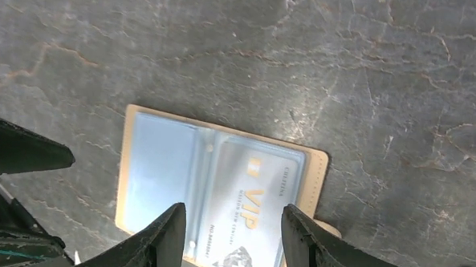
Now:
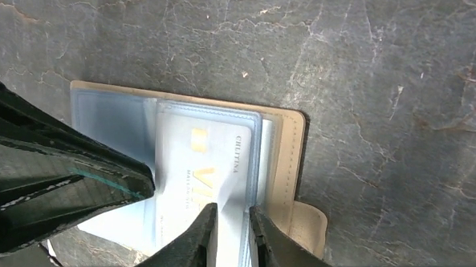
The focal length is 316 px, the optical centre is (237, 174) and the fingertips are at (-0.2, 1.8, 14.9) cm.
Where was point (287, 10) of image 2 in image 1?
[311, 78]
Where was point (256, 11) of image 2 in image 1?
[288, 76]
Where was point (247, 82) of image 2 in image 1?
[278, 126]
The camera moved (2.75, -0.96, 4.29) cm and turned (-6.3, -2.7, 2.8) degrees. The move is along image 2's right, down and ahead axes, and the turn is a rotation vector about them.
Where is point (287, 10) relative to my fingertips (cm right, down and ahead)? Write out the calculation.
In image 1: (311, 78)
Lens distortion: small
Without the rotation = (311, 78) rotated by (6.3, 2.7, -2.8) degrees = (324, 33)
Disparity in x = 324 - 287 = 37 px
Pixels from centre = 324 - 237 = 87 px
Depth = (focal length · move right - pixels from centre · move ahead) / disparity = (316 · 2.75 - 87 · 4.29) / 37 = (869 - 373.23) / 37 = 495.77 / 37 = 13.4 cm
Right of the camera = (x - centre x) · depth / focal length = (287 - 237) · 13.4 / 316 = 2.1 cm
Down from the camera = (y - centre y) · depth / focal length = (10 - 174) · 13.4 / 316 = -7.0 cm
From the fingertips = (right, down, depth) - fingertips = (2.1, -7.0, 13.4) - (-0.2, 1.8, 14.9) = (2.3, -8.8, -1.5) cm
Would the fingertips close on that exact spot? no
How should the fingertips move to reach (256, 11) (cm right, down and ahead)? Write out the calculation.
In image 1: (288, 76)
Lens distortion: small
Without the rotation = (288, 76) rotated by (6.3, 2.7, -2.8) degrees = (300, 32)
Disparity in x = 300 - 256 = 44 px
Pixels from centre = 300 - 237 = 63 px
Depth = (focal length · move right - pixels from centre · move ahead) / disparity = (316 · 2.75 - 63 · 4.29) / 44 = (869 - 270.27) / 44 = 598.73 / 44 = 13.6 cm
Right of the camera = (x - centre x) · depth / focal length = (256 - 237) · 13.6 / 316 = 0.8 cm
Down from the camera = (y - centre y) · depth / focal length = (11 - 174) · 13.6 / 316 = -7.0 cm
From the fingertips = (right, down, depth) - fingertips = (0.8, -7.0, 13.6) - (-0.2, 1.8, 14.9) = (1.0, -8.8, -1.3) cm
Would the fingertips close on that exact spot? no
